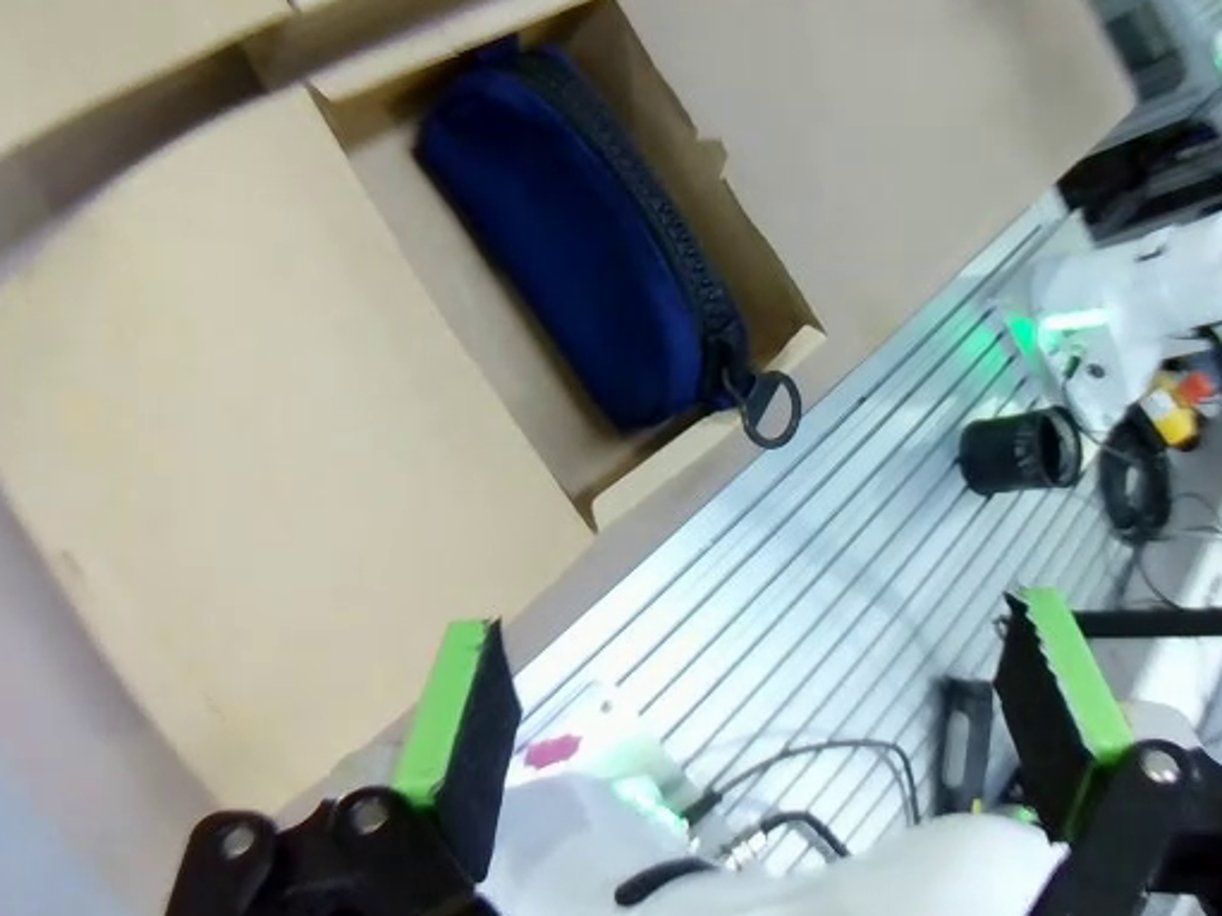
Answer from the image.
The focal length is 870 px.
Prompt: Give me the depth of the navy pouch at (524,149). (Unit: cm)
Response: Approximately 42.1 cm.

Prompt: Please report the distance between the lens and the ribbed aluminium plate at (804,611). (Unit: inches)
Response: Approximately 28.7 in.

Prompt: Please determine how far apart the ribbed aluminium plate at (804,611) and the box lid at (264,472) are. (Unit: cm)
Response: Approximately 51.4 cm.

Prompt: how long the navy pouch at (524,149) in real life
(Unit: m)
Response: Approximately 0.217 m.

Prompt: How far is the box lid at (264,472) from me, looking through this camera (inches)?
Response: Approximately 12.2 in.

